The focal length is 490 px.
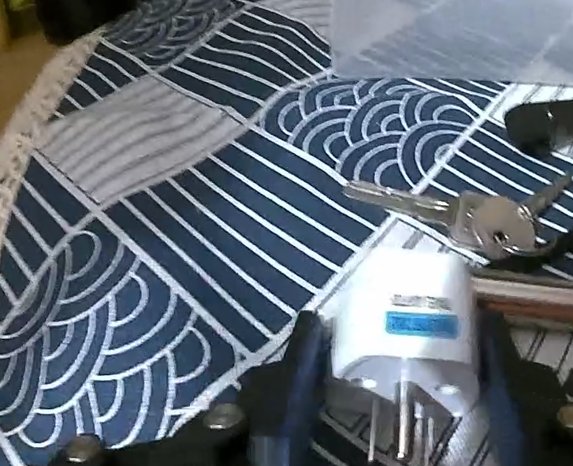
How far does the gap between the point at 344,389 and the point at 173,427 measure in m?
0.04

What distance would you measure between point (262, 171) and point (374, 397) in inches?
3.74

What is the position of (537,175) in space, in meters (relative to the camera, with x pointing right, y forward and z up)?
(0.094, 0.165, 0.022)

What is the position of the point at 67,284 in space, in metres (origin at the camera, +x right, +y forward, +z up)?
(-0.068, 0.138, -0.016)

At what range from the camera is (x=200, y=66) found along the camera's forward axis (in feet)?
0.72

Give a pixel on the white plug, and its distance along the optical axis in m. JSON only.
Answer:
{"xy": [406, 337], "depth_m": 0.090}

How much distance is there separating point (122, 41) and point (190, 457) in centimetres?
23.2

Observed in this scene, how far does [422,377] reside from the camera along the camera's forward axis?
0.09 m

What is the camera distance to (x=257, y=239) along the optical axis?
150mm

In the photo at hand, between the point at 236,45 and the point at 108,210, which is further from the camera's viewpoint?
the point at 236,45

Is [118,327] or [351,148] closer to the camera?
[118,327]

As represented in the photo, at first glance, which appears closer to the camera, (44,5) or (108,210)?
(108,210)

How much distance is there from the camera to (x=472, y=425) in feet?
0.35

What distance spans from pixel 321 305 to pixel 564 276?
3.09 inches

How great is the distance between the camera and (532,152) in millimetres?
173

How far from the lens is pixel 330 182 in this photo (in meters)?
0.17

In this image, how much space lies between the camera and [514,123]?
0.574 ft

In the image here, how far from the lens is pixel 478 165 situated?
0.554ft

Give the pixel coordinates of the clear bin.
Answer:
(544, 9)
